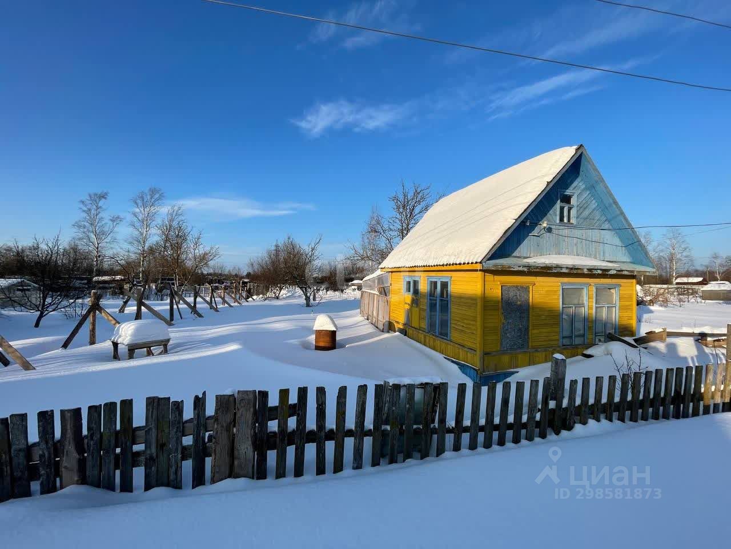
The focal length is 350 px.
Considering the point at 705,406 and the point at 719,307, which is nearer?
the point at 705,406

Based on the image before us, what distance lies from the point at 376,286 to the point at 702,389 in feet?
42.1

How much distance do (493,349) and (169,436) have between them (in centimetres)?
794

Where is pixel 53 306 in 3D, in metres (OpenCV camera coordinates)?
(-15.75, 1.63, 17.47)

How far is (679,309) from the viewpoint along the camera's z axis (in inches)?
1156

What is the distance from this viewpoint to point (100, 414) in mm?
3016

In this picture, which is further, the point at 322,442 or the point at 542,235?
the point at 542,235

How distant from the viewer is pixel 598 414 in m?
4.78

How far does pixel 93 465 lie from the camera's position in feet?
9.95

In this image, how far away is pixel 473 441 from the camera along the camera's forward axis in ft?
13.2

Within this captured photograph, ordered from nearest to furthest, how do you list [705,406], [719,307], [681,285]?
[705,406], [719,307], [681,285]

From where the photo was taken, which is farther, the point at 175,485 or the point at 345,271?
the point at 345,271

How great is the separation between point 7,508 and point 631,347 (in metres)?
12.3

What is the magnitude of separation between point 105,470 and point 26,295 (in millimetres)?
21493

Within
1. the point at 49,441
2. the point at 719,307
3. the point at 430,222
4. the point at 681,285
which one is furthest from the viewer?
the point at 681,285

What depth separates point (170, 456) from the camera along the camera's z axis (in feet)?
10.3

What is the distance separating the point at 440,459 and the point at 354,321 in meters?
15.6

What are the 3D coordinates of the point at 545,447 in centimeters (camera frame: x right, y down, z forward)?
(208, 200, 401)

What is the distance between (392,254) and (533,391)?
1319 cm

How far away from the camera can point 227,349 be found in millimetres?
8977

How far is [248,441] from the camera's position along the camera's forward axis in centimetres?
329

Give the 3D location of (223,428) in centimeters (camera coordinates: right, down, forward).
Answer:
(-133, 144, 324)

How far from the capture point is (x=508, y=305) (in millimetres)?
9359
